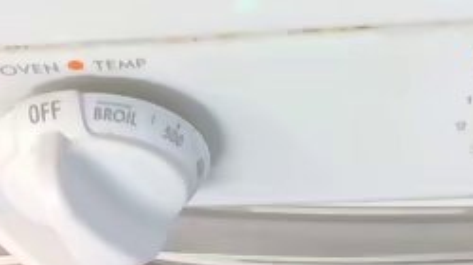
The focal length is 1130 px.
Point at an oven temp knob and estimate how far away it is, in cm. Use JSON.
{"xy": [87, 173], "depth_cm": 29.5}
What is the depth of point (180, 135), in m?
0.302
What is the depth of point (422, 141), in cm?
33.0
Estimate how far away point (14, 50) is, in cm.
28.9
